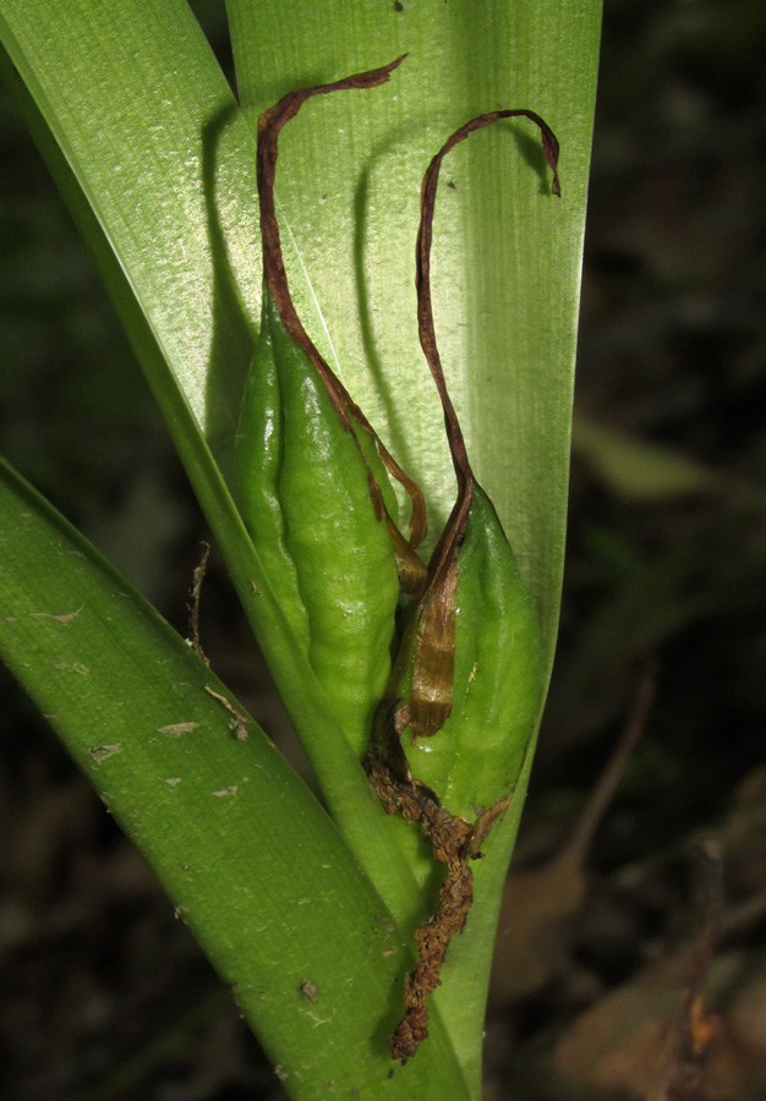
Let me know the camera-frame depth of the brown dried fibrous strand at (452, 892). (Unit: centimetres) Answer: 12.1 centimeters
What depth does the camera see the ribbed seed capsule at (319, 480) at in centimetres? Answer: 11.4 centimeters
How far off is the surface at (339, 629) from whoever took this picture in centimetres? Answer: 11.8 centimeters
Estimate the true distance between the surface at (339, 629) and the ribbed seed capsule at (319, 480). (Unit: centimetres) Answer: 1.4 centimeters
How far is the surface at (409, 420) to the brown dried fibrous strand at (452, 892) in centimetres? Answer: 4.4 centimeters
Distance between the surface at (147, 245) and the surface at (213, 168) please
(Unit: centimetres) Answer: 1.0 centimeters
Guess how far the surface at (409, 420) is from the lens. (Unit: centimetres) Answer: 13.1 centimeters
